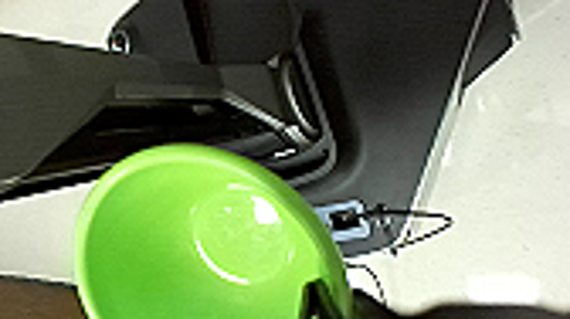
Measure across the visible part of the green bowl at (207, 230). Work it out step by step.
Physical size ≈ 11.6 cm
Endpoints: (76, 230), (327, 230)
Size in pixels = 327 − 76 = 251 px
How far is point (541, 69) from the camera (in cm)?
56.1
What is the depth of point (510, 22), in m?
0.379
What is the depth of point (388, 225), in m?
0.395
